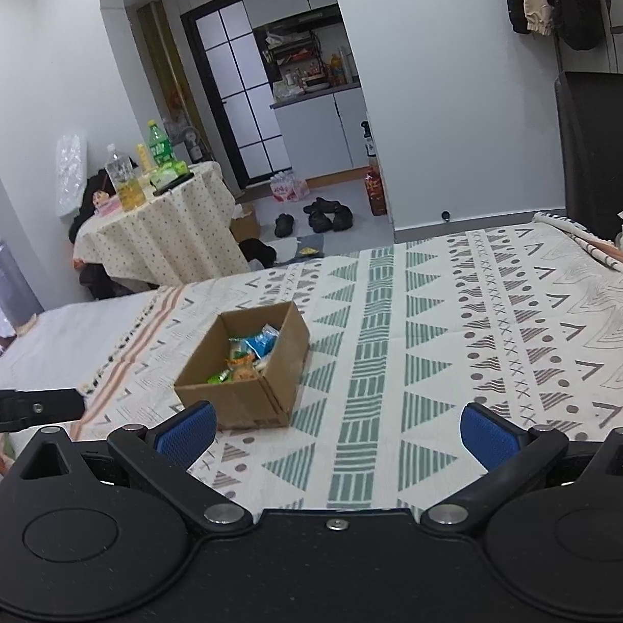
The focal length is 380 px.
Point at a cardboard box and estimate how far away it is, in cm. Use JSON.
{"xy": [254, 403], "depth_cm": 48.9}
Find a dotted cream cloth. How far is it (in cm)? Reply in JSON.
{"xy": [177, 239], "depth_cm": 112.2}
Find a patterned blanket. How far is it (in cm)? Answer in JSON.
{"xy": [509, 320], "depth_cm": 57.5}
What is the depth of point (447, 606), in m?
0.036
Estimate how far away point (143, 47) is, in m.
2.534
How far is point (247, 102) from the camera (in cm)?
307.0
